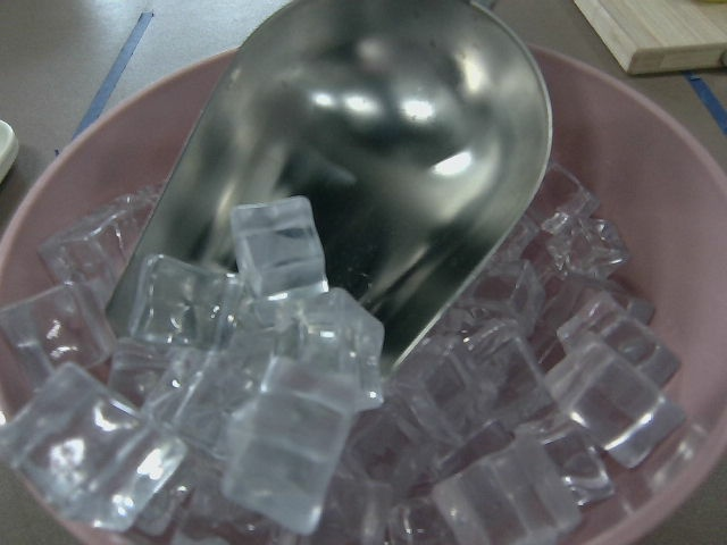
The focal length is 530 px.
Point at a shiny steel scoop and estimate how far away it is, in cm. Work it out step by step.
Location: (398, 112)
Edges: (200, 119), (484, 261)
Apparent size = sqrt((484 - 200)**2 + (261 - 119)**2) = 318 px
Actual size ~ 10.6 cm
Depth = focal length * actual size / apparent size = 530 * 10.6 / 318 = 17.7 cm
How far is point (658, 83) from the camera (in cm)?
34.4
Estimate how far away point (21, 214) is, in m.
0.156
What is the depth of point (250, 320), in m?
0.128
